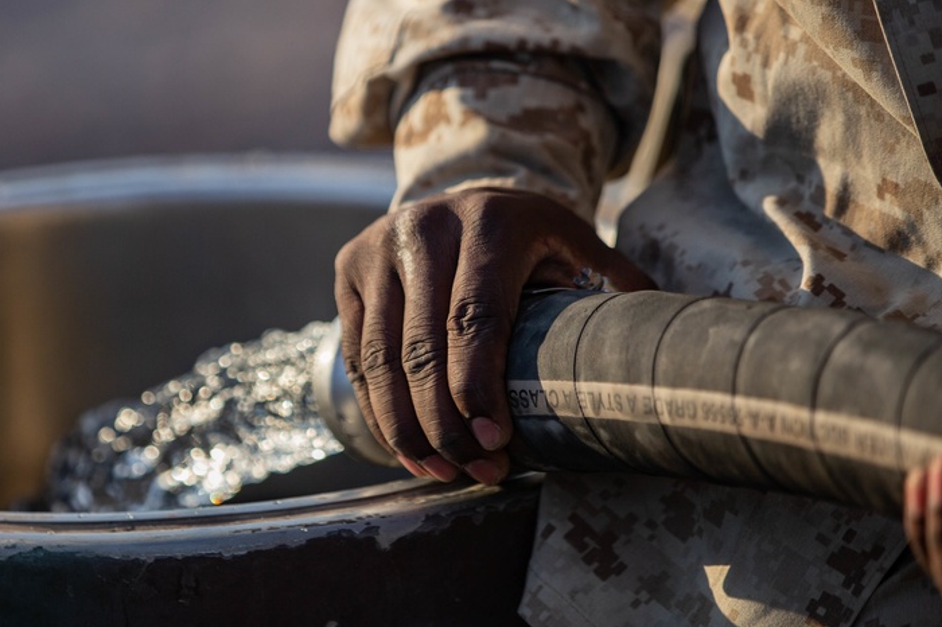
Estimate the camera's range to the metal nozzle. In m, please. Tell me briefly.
The metal nozzle is at a depth of 1.168 m.
